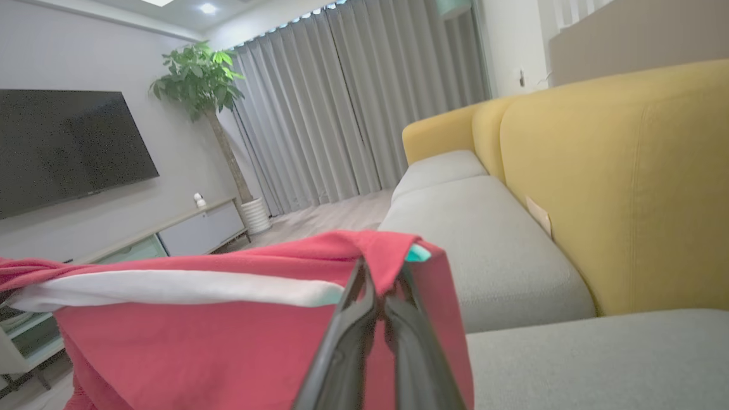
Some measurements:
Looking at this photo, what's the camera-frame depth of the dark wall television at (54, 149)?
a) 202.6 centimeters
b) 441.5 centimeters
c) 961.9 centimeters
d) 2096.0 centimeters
a
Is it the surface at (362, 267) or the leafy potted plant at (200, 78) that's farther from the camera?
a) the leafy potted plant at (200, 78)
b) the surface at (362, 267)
a
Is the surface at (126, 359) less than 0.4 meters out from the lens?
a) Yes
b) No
a
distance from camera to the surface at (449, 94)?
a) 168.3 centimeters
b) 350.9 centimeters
b
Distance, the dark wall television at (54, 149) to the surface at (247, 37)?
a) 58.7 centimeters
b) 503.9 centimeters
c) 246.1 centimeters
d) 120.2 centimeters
c
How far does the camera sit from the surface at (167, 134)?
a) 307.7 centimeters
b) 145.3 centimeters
a
